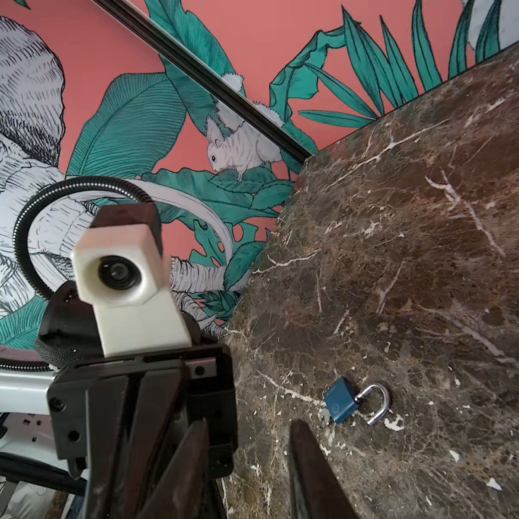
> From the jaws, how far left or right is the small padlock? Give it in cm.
Right 11.4 cm
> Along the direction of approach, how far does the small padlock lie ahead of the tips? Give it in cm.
Around 17.1 cm
